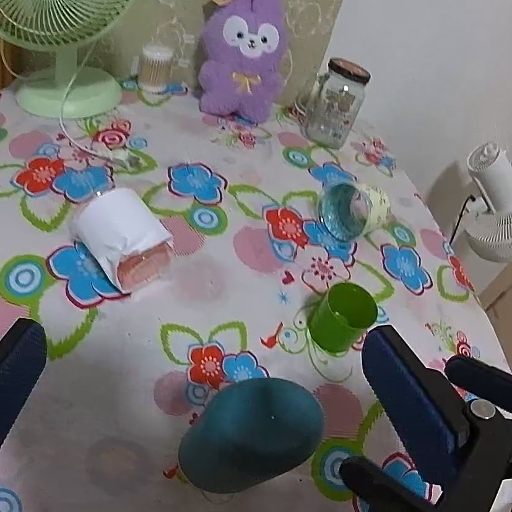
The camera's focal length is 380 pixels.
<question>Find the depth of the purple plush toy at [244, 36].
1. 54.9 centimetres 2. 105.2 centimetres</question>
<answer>1.</answer>
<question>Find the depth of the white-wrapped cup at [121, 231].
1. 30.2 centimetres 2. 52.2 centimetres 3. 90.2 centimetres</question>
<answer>1.</answer>
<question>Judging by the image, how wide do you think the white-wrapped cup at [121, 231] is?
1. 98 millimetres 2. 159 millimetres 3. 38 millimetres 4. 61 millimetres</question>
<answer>4.</answer>
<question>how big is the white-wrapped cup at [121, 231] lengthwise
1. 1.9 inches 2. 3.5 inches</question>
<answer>2.</answer>
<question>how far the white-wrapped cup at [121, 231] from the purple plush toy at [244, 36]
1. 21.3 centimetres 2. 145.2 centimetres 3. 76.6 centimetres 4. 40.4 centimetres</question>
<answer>4.</answer>
